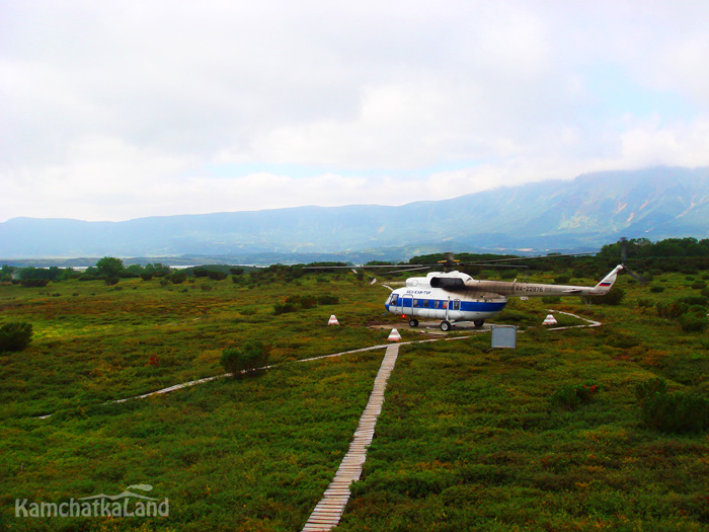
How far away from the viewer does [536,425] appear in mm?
18109

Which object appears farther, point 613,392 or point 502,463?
point 613,392

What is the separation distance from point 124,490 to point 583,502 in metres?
12.9

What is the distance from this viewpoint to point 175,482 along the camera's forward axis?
14.3m

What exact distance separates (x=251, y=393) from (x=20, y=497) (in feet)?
36.1

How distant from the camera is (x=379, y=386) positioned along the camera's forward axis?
23328mm

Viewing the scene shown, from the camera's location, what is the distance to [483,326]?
129ft

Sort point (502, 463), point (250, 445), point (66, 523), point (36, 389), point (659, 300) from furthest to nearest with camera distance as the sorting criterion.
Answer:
point (659, 300) → point (36, 389) → point (250, 445) → point (502, 463) → point (66, 523)

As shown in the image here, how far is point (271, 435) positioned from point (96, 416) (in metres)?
9.33

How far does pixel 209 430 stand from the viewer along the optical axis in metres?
19.0

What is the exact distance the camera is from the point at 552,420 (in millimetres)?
18375

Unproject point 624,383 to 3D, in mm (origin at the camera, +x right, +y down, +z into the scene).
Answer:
(12861, 5598, 22219)

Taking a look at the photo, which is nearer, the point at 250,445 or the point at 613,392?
the point at 250,445

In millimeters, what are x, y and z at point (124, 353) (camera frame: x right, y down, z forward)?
(-16213, 6129, 32812)

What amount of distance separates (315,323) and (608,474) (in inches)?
1205

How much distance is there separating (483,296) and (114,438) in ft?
85.4

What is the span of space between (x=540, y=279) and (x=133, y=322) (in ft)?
187

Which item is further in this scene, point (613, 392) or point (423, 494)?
point (613, 392)

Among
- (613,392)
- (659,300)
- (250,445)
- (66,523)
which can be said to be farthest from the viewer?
(659,300)

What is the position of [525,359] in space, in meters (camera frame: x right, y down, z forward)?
(10.08, 5.50, 27.53)

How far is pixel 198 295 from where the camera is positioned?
71750 millimetres

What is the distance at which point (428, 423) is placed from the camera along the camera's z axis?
60.2 ft

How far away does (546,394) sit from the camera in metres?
21.5
